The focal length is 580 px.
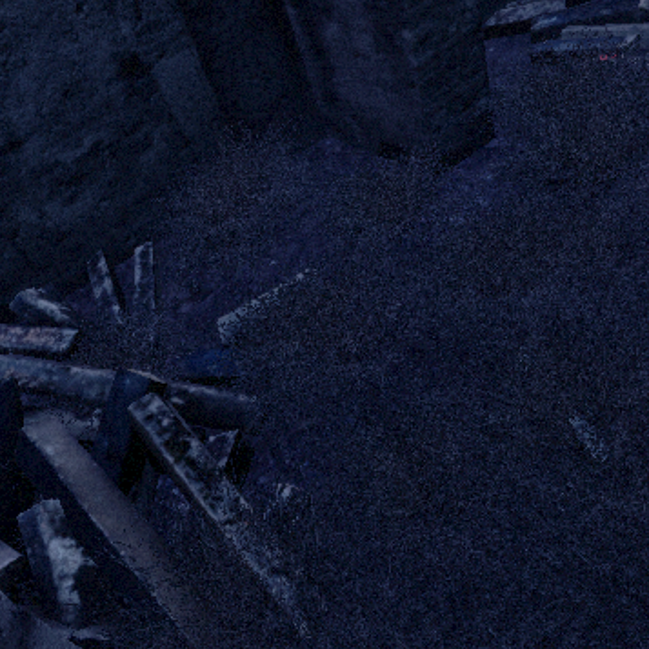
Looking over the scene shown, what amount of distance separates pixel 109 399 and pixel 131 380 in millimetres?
138

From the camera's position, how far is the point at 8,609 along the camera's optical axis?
4.99 feet

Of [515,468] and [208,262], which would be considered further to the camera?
[208,262]

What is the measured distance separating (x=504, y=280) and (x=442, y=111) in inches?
65.8

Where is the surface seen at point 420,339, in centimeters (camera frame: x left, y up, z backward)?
(-46, -6, -296)

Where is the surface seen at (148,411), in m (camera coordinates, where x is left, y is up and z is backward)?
(0.79, -0.38, -2.58)

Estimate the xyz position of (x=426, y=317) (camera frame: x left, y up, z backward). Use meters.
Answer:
(-0.48, 0.05, -2.91)

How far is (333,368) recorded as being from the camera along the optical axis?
10.1 ft

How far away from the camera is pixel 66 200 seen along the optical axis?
4267 millimetres

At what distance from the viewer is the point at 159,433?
2510 mm

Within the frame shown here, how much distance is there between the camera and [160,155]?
4510 mm

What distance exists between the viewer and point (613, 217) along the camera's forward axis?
296cm

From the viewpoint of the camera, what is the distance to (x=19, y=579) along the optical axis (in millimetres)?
2448

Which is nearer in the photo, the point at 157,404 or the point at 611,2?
the point at 157,404

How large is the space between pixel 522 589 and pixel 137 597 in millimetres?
1379

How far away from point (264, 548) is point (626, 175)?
2.58m

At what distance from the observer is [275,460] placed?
2.93 m

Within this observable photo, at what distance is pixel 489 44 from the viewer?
5.69 meters

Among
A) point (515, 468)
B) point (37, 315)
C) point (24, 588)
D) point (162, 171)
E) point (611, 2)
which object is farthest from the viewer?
point (611, 2)

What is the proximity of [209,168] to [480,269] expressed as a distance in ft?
8.63

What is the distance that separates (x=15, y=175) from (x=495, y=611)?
156 inches

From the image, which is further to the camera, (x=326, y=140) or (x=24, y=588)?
(x=326, y=140)

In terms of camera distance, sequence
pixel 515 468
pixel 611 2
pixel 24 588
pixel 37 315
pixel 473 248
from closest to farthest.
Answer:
pixel 515 468 → pixel 24 588 → pixel 473 248 → pixel 37 315 → pixel 611 2
